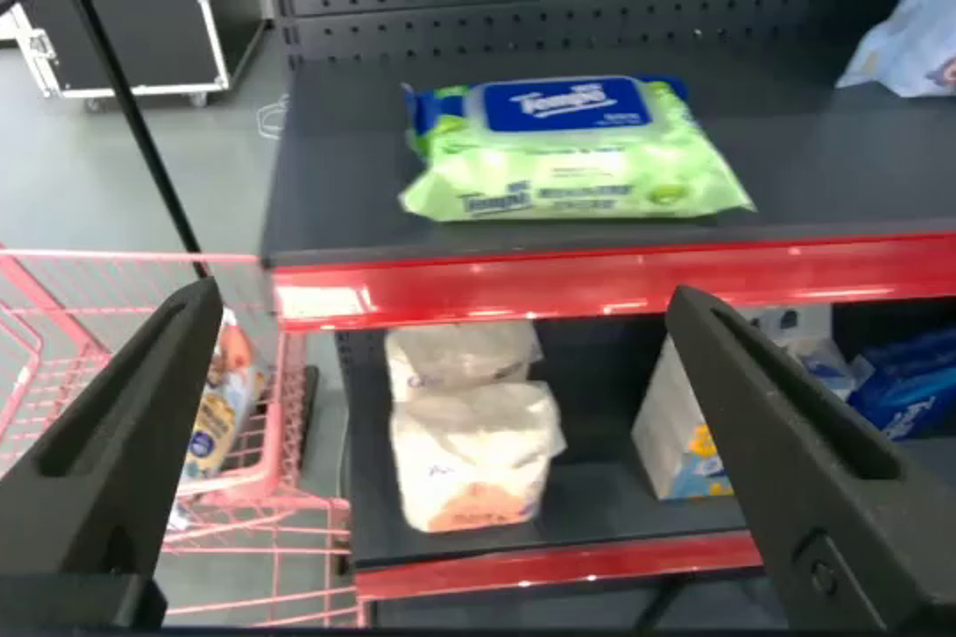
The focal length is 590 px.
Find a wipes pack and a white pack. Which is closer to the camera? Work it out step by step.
Wipes pack: pixel (565, 147), depth ≈ 32.5 cm
White pack: pixel (450, 356), depth ≈ 64.0 cm
Comparison: 32.5 < 64.0
Answer: wipes pack
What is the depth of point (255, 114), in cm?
244.4
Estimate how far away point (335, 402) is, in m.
1.407
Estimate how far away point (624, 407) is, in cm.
74.9
